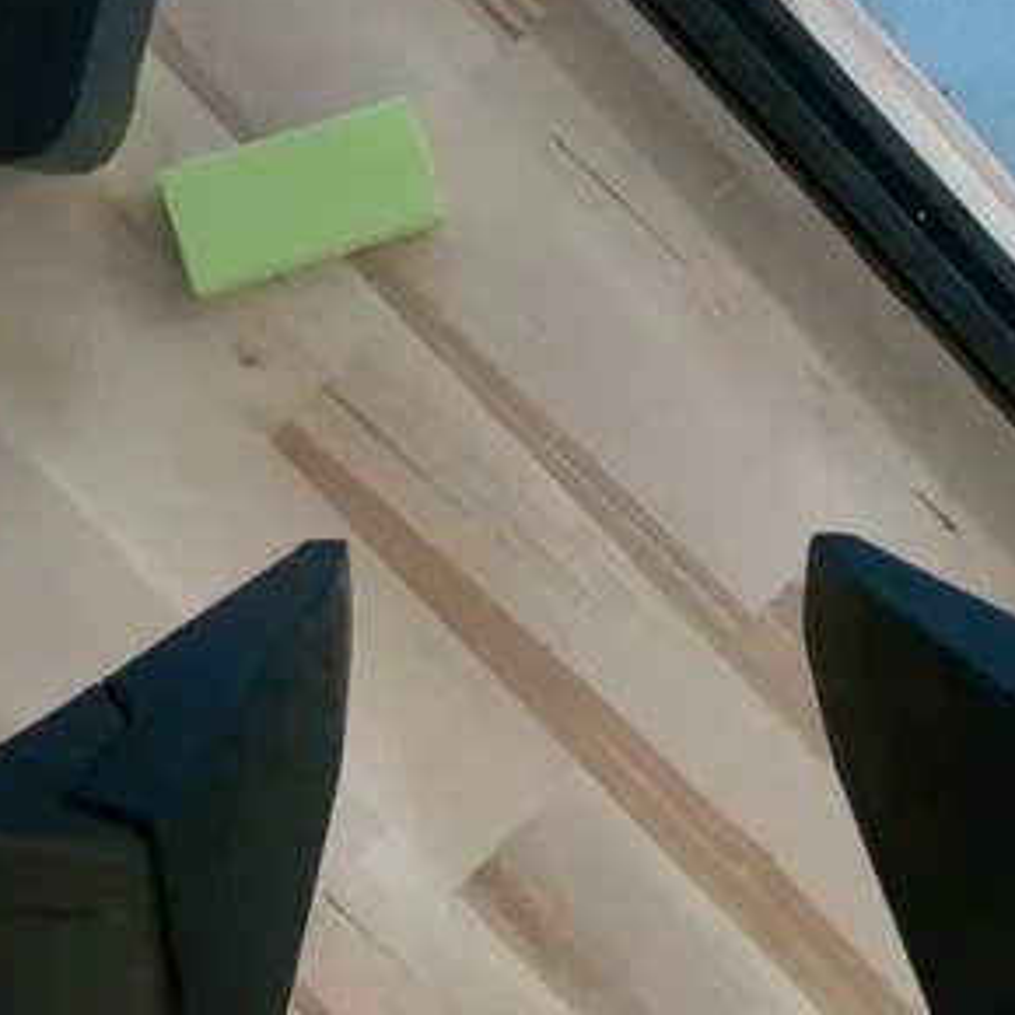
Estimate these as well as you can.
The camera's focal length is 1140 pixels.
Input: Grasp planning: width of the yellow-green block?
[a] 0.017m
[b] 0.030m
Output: b
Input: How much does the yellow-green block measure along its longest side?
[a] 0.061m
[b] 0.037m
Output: a
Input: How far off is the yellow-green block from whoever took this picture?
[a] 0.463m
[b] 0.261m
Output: b
